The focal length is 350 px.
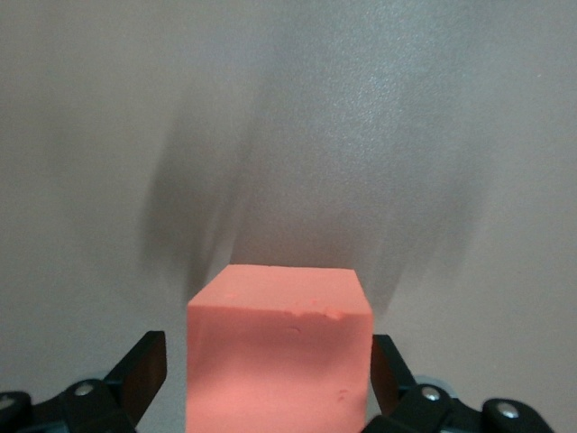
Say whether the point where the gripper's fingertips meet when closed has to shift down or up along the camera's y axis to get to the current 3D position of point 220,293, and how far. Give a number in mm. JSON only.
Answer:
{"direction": "up", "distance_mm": 35}

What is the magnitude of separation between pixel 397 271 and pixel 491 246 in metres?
0.047

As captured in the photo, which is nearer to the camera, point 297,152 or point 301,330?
point 301,330

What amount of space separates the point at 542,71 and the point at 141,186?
0.196 m

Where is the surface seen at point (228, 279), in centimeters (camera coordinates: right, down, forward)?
(-2.6, 2.5, 14.7)

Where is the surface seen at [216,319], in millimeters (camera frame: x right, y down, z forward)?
(-25, 33, 115)

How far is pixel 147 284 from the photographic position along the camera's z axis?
0.177 metres

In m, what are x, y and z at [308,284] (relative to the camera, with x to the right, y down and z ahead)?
(0.007, 0.026, 0.143)

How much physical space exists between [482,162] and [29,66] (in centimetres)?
22.2

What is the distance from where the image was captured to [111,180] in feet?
0.564

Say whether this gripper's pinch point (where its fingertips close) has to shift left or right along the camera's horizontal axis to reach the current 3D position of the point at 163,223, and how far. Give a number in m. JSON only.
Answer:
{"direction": "left", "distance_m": 0.053}

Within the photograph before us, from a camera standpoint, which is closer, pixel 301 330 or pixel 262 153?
pixel 301 330

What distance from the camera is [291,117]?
0.541 feet

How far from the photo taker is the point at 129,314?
0.587ft

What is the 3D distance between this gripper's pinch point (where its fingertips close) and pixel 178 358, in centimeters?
5.2

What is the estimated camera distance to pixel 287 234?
0.561 ft

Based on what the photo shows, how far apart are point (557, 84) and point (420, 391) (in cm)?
15.0

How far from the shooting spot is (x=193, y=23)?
162mm

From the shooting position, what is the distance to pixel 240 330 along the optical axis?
115 mm

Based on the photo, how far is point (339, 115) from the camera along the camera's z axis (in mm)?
164

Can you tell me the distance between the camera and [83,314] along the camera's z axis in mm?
180

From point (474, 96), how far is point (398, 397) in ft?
0.439

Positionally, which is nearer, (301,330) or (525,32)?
(301,330)

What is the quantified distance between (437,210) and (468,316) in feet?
0.181

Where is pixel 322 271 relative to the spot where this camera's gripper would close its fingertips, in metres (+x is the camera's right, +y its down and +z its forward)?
(0.025, -0.038, 0.002)
